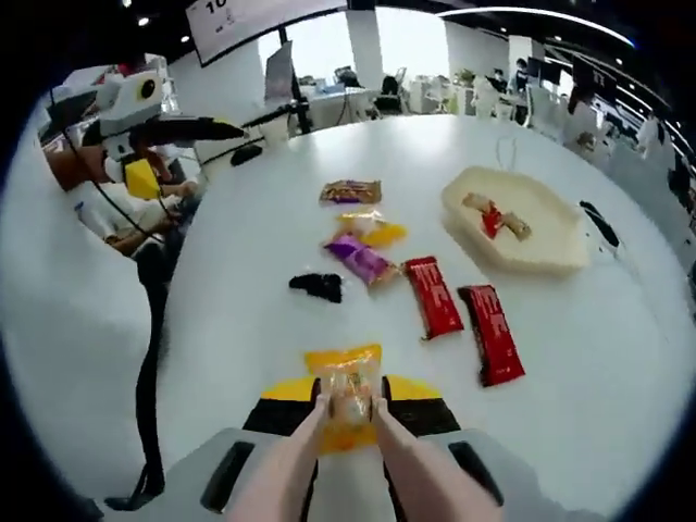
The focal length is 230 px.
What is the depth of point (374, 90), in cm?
180.0
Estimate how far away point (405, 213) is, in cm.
27.9
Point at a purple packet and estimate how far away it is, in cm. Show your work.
Location: (361, 260)
Opposite edges: (350, 270), (369, 248)
Apparent size = √((369 - 350)² + (270 - 248)²) = 29 px
Real size ≈ 2.8 cm
Distance from the camera = focal length × real size / apparent size = 230 × 2.8 / 29 = 22.2 cm
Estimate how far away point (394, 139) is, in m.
0.484
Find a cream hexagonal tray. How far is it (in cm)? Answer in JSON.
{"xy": [535, 207], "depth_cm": 25.2}
